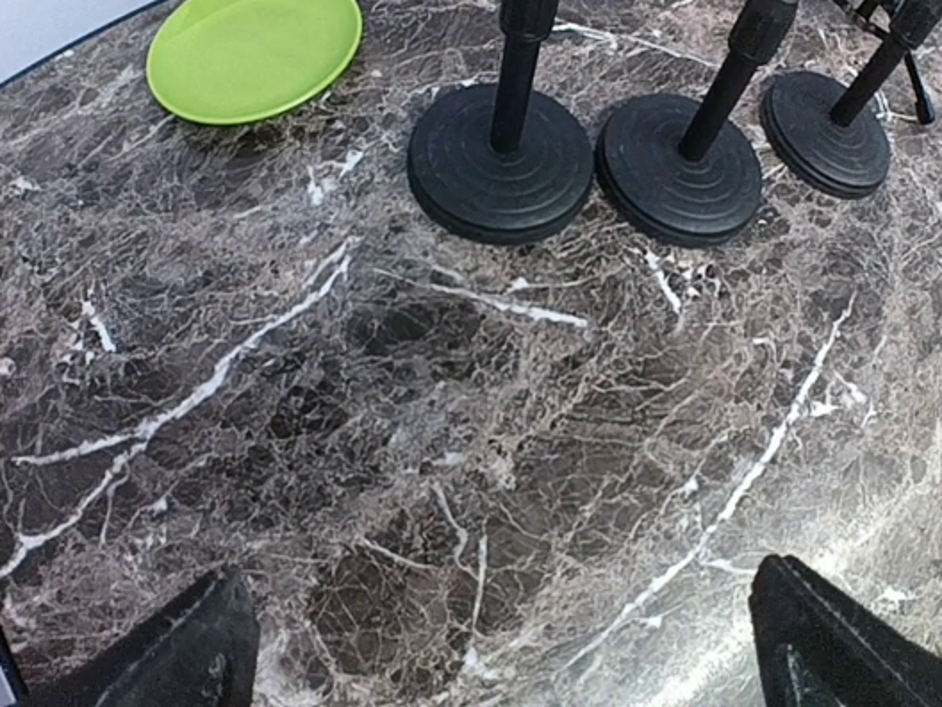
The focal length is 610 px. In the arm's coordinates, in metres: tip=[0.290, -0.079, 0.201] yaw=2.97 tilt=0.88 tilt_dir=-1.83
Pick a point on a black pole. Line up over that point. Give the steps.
Black pole: pixel (766, 18)
Where the gripper would land: (459, 578)
Error right in the picture: about 0.126 m
Error up in the picture: about 0.219 m
Picture right, in the arm's axes = (cos(yaw), sin(yaw)) = (cos(2.97), sin(2.97)) = (-0.985, 0.171)
Picture up, in the arm's axes = (-sin(yaw), cos(yaw)) = (-0.171, -0.985)
Move = error right * picture right + error up * picture up = 0.126 * (-0.985, 0.171) + 0.219 * (-0.171, -0.985) = (-0.162, -0.194) m
Target = tip + move = (0.290, -0.079) + (-0.162, -0.194) = (0.128, -0.273) m
Distance to move = sqrt((-0.162)^2 + (-0.194)^2) = 0.253 m
Lined up before the move (within 0.02 m)? 0.253 >= 0.02, so no
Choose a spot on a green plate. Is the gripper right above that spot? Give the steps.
Green plate: pixel (254, 45)
Where the gripper would land: (459, 578)
Error right in the picture: about -0.148 m
Error up in the picture: about 0.318 m
Picture right, in the arm's axes = (cos(yaw), sin(yaw)) = (cos(2.97), sin(2.97)) = (-0.985, 0.171)
Picture up, in the arm's axes = (-sin(yaw), cos(yaw)) = (-0.171, -0.985)
Move = error right * picture right + error up * picture up = -0.148 * (-0.985, 0.171) + 0.318 * (-0.171, -0.985) = (0.091, -0.339) m
Target = tip + move = (0.290, -0.079) + (0.091, -0.339) = (0.381, -0.418) m
Distance to move = sqrt(0.091^2 + (-0.339)^2) = 0.351 m
Lined up (within 0.02 m)? 0.351 >= 0.02, so no
